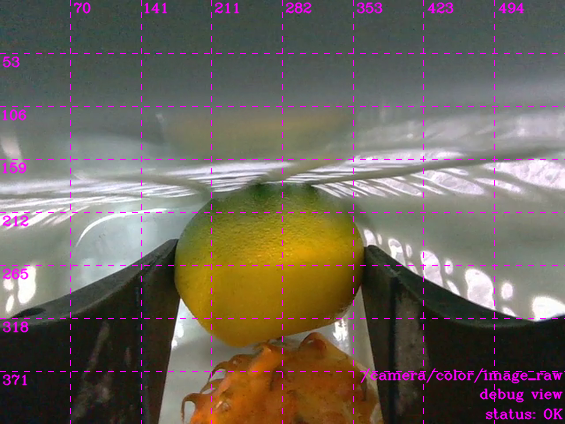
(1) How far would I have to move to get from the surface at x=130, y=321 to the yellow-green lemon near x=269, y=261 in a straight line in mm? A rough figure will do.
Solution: Approx. 45 millimeters
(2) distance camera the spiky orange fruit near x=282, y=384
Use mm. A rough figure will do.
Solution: Approx. 125 millimeters
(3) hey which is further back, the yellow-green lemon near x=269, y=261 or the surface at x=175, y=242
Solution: The surface at x=175, y=242
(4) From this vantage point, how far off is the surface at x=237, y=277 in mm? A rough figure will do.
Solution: Approx. 115 millimeters
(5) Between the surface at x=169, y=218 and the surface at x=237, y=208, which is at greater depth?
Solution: The surface at x=169, y=218
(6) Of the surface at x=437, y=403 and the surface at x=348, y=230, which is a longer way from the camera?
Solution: The surface at x=348, y=230
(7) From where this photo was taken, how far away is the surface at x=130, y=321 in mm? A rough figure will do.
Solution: Approx. 90 millimeters
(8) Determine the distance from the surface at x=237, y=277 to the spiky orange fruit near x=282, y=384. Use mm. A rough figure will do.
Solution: Approx. 45 millimeters
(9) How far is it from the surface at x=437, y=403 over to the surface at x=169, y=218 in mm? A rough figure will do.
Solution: Approx. 141 millimeters
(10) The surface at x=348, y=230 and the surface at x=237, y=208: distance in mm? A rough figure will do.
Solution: Approx. 42 millimeters
